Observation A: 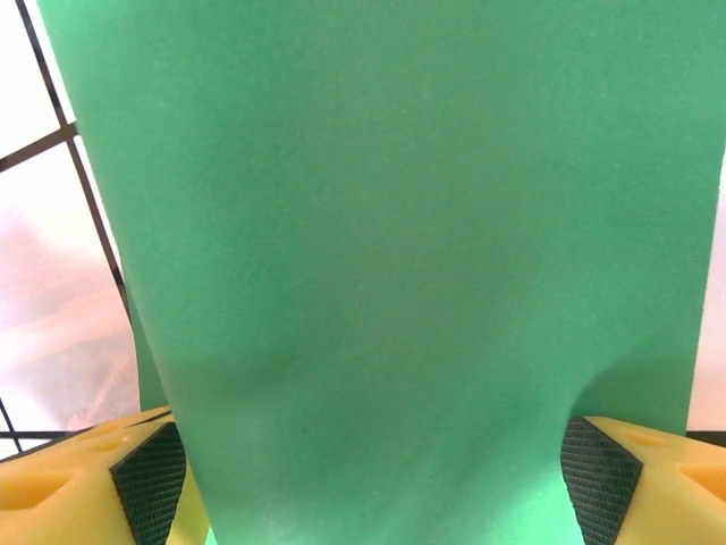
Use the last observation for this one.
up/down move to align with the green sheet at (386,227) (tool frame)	4.6 cm up
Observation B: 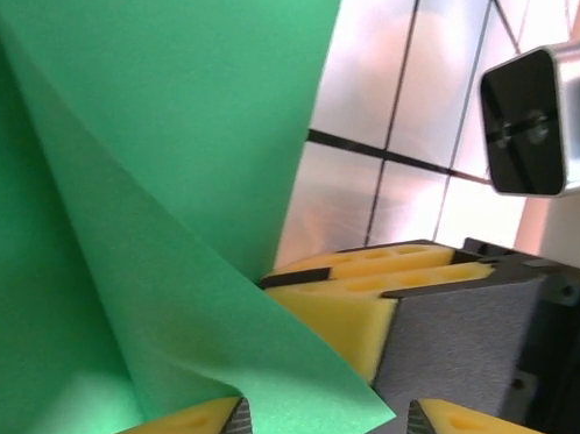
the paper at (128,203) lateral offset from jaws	3.5 cm left
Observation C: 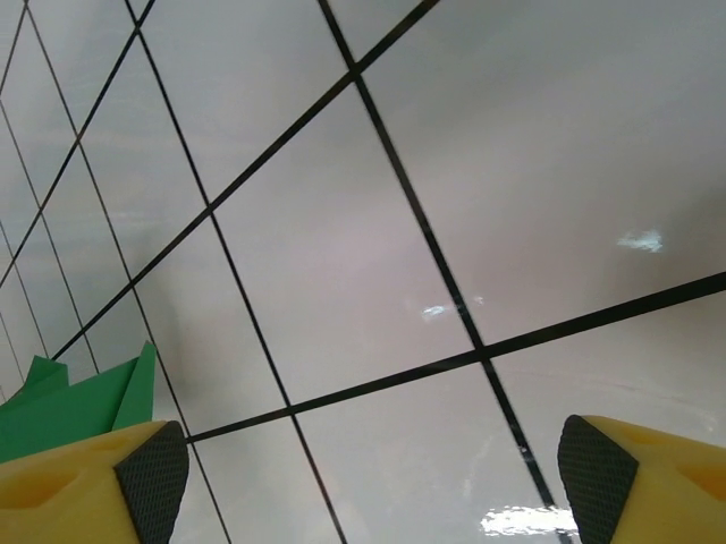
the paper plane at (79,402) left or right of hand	left
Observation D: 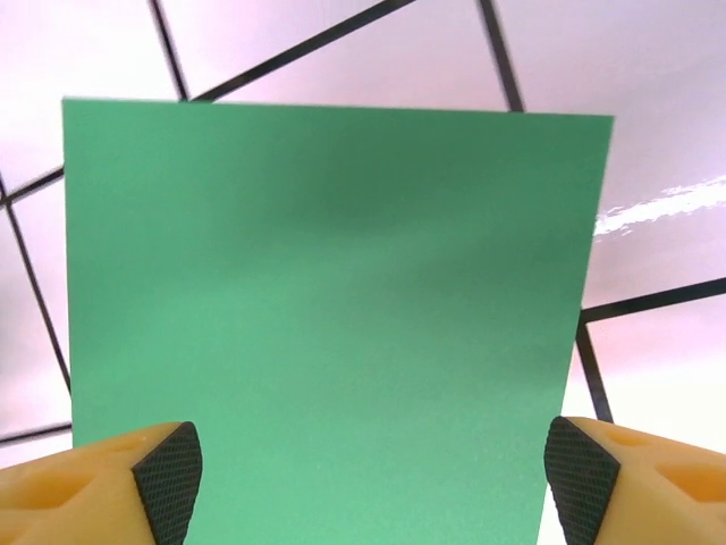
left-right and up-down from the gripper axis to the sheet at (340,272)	0.9 cm left; 0.9 cm up
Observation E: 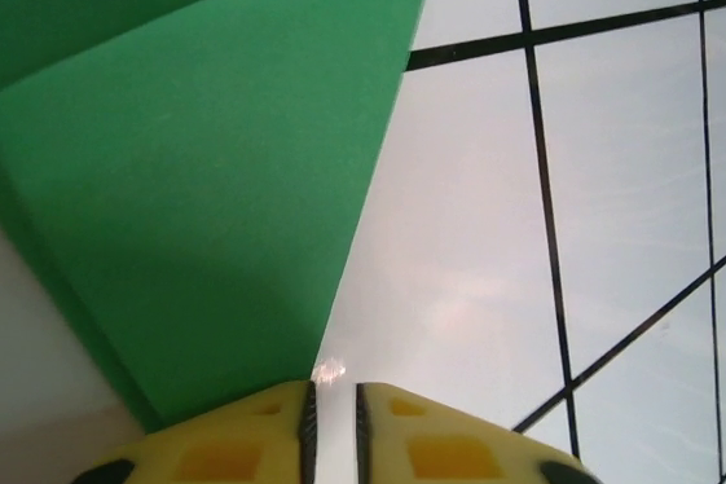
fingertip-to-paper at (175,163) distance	5.2 cm
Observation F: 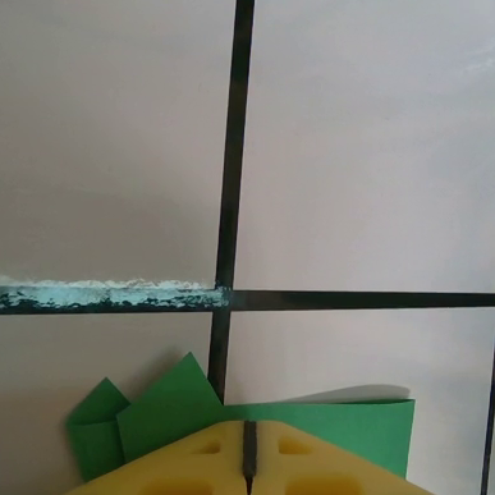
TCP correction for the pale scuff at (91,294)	2.4 cm left; 3.3 cm up
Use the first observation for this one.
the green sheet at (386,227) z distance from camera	7.5 cm
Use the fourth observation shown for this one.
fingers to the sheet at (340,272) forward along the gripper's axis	6.1 cm
